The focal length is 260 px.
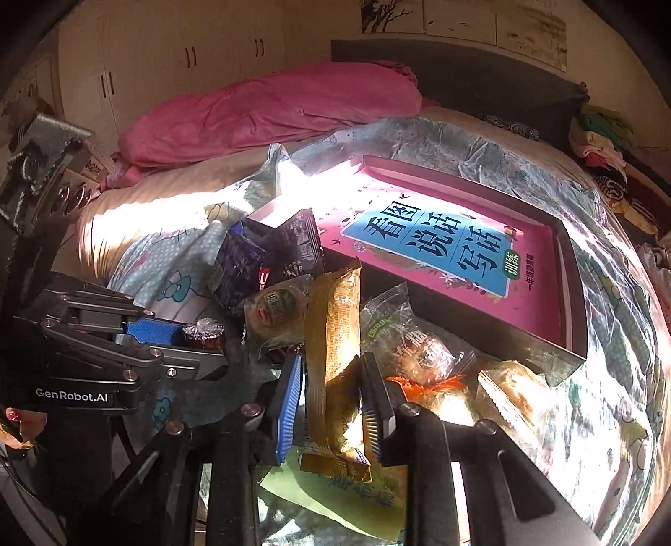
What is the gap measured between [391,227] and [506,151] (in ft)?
1.548

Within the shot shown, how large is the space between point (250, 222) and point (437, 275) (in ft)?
0.558

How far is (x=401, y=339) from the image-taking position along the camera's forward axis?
135 millimetres

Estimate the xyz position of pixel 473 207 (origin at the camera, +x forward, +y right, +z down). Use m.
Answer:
(0.283, 0.182, -0.112)

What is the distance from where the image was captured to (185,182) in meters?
0.420

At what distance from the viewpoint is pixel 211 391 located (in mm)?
153

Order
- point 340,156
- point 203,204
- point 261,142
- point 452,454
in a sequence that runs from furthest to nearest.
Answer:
point 261,142
point 340,156
point 203,204
point 452,454

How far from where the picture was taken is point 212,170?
0.445 metres

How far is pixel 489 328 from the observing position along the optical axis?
0.138 metres

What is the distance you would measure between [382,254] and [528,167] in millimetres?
519

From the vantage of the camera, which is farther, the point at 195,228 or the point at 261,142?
the point at 261,142

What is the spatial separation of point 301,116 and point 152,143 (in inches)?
16.00

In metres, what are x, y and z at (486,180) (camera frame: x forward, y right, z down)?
(0.371, 0.276, -0.203)

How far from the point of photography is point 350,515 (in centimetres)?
9.6

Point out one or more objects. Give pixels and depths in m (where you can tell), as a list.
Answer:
- pink quilt [268, 113]: 0.528 m
- long yellow-brown snack packet [336, 335]: 0.111 m
- wardrobe [146, 67]

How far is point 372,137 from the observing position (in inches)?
21.08

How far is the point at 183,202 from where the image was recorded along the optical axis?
1.130 feet

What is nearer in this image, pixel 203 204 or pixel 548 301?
pixel 548 301
